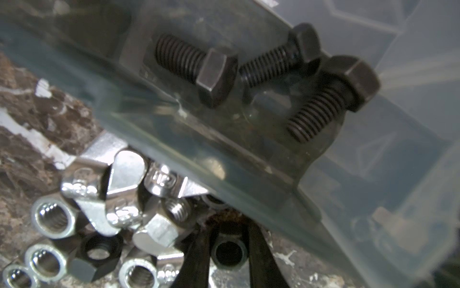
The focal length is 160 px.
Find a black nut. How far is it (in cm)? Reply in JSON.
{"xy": [88, 269], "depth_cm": 8.1}
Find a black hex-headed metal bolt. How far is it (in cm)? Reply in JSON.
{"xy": [350, 83], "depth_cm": 6.1}
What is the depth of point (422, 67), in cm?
7.9
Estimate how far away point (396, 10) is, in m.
0.076
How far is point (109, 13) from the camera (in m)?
0.079
